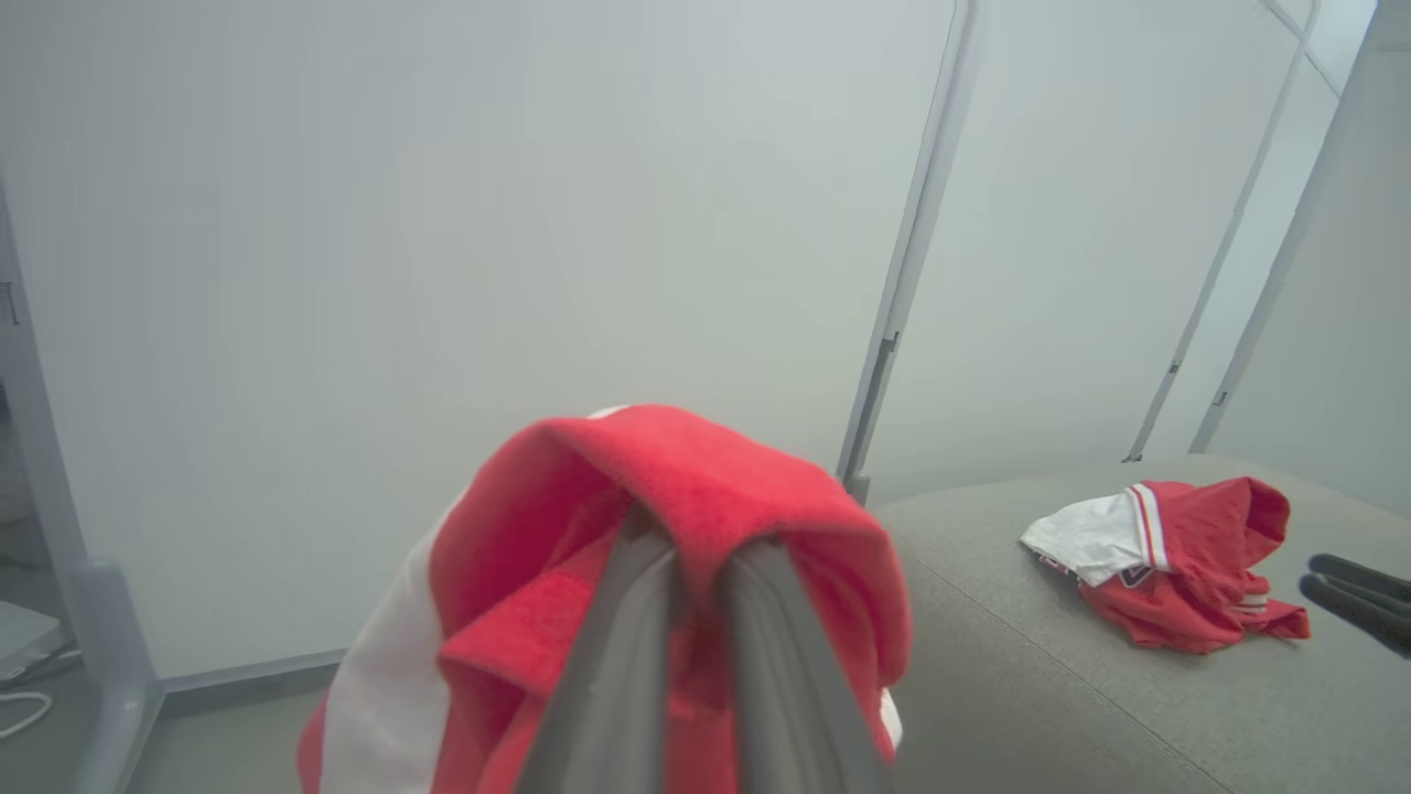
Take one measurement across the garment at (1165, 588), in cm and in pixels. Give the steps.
Real span ≈ 14.2 cm
Endpoints: (1150, 481), (1174, 648)
Apparent span = √((1174 − 1150)² + (648 − 481)²) = 169 px
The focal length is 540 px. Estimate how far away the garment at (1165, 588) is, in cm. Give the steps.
Distance from the camera = focal length × real span ÷ apparent span = 540 × 14.2 ÷ 169 = 45.4 cm
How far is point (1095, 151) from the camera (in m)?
0.925
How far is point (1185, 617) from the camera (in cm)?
39.2
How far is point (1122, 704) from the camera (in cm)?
38.5
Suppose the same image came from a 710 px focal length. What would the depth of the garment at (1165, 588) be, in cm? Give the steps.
Distance from the camera = focal length × real span ÷ apparent span = 710 × 14.2 ÷ 169 = 59.7 cm
